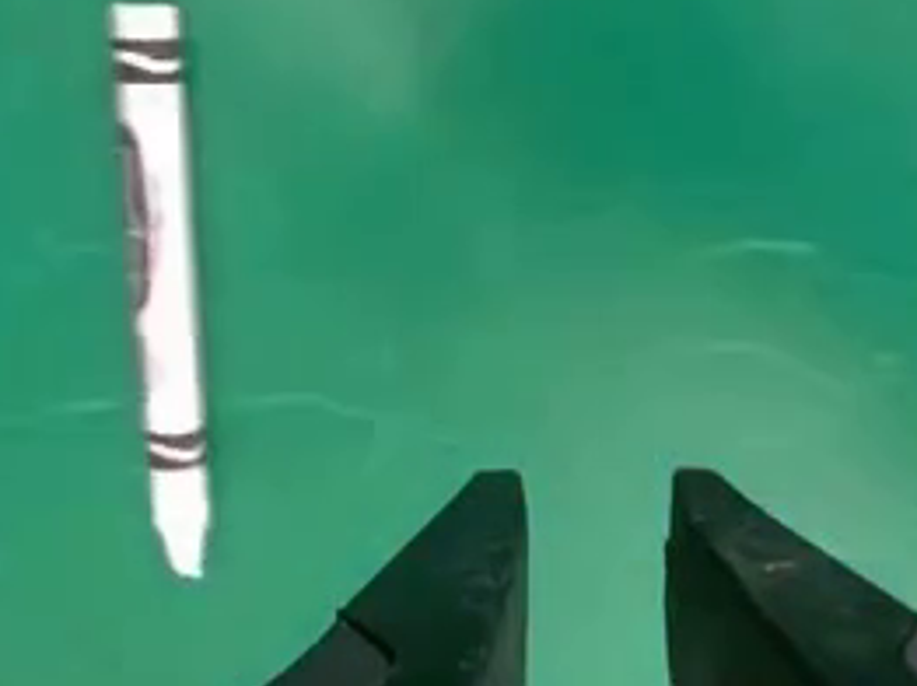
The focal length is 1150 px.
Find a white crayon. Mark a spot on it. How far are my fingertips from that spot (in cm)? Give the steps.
Where the fingertips would meet: pixel (615, 545), depth ~ 10.9 cm
White crayon: pixel (145, 22), depth ~ 16.6 cm
Forward = object depth - fingertip depth = 16.6 - 10.9 = 5.7 cm
Right of the fingertips ~ -6.3 cm
Down from the fingertips ~ -6.6 cm
Distance = sqrt(forward**2 + right**2 + down**2) = sqrt(5.7**2 + (-6.3)**2 + (-6.6)**2) = 10.8 cm
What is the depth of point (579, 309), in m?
0.18
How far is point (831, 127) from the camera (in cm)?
16.6
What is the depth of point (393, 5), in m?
0.17
